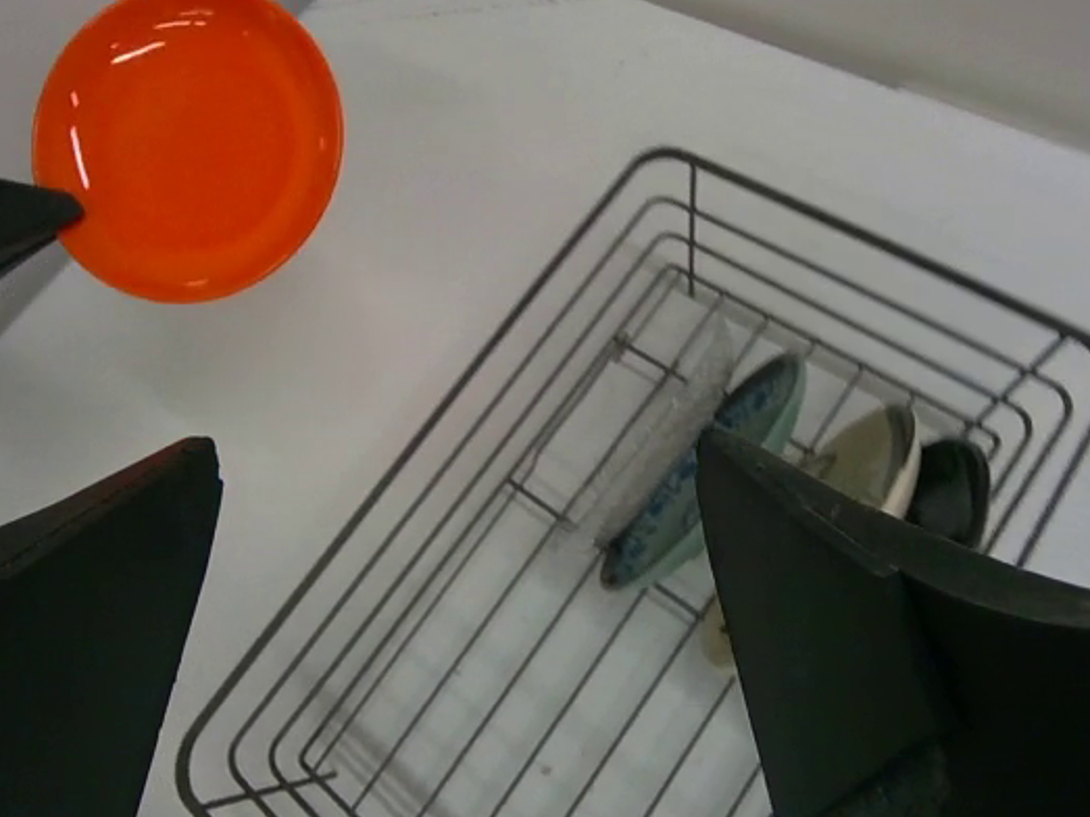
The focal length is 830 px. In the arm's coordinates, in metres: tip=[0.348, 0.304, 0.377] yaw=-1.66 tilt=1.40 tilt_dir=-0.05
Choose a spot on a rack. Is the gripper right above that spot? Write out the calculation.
Rack: pixel (451, 682)
Where the gripper would land: (616, 689)
Offset right in the picture ~ -0.093 m
Offset up in the picture ~ 0.007 m
Picture right, in the arm's axes = (cos(yaw), sin(yaw)) = (cos(-1.66), sin(-1.66)) = (-0.089, -0.996)
Picture up, in the arm's axes = (-sin(yaw), cos(yaw)) = (0.996, -0.089)
Move = offset right * picture right + offset up * picture up = -0.093 * (-0.089, -0.996) + 0.007 * (0.996, -0.089) = (0.015, 0.092) m
New position = tip + move = (0.348, 0.304) + (0.015, 0.092) = (0.363, 0.396) m
Distance to move = sqrt(0.015**2 + 0.092**2) = 0.093 m
Lined up (within 0.02 m)? 0.093 >= 0.02, so no
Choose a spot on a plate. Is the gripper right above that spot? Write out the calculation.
Plate: pixel (186, 119)
Where the gripper would land: (616, 689)
Offset right in the picture ~ -0.166 m
Offset up in the picture ~ 0.232 m
Picture right, in the arm's axes = (cos(yaw), sin(yaw)) = (cos(-1.66), sin(-1.66)) = (-0.089, -0.996)
Picture up, in the arm's axes = (-sin(yaw), cos(yaw)) = (0.996, -0.089)
Move = offset right * picture right + offset up * picture up = -0.166 * (-0.089, -0.996) + 0.232 * (0.996, -0.089) = (0.246, 0.145) m
New position = tip + move = (0.348, 0.304) + (0.246, 0.145) = (0.594, 0.449) m
Distance to move = sqrt(0.246**2 + 0.145**2) = 0.286 m
Lined up (within 0.02 m)? 0.286 >= 0.02, so no
